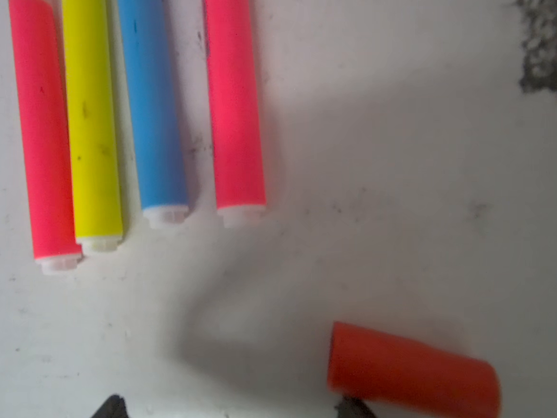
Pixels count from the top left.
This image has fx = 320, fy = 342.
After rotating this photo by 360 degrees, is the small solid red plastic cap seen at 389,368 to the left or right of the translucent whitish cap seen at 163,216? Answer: Right
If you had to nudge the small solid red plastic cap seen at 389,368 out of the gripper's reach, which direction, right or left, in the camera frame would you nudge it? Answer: Right
